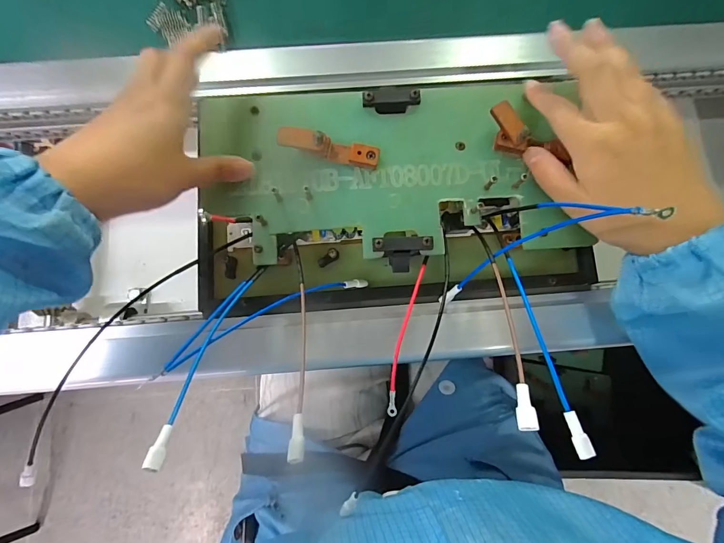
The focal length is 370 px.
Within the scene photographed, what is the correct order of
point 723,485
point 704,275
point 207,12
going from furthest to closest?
point 207,12 > point 723,485 > point 704,275

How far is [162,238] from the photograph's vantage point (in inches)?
18.36

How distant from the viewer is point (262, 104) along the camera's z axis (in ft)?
0.955

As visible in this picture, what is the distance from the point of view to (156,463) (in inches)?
7.14

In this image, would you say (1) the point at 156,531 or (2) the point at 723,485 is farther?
(1) the point at 156,531

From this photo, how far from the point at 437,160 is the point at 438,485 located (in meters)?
0.253

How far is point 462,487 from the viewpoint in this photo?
28.3 centimetres

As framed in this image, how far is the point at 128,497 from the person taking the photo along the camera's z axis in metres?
1.000

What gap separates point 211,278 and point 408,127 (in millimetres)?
208

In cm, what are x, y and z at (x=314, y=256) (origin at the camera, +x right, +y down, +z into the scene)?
(-4.2, -1.4, 32.7)

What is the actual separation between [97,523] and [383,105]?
1.268m

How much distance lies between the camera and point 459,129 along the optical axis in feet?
0.957

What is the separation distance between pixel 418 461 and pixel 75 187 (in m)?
0.394

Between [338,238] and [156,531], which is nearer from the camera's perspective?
[338,238]

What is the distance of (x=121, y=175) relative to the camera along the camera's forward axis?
0.215m

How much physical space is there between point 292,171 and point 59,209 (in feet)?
0.493

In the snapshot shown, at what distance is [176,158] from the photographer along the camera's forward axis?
0.241m

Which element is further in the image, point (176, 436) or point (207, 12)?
point (176, 436)

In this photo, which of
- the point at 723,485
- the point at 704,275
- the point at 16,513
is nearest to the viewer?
the point at 704,275

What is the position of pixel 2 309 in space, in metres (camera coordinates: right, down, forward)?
(-0.157, 0.017, 0.162)

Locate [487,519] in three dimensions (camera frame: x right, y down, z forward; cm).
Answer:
(8.3, 16.5, 24.7)

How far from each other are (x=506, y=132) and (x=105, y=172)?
0.264 meters

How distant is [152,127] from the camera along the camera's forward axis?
229 mm
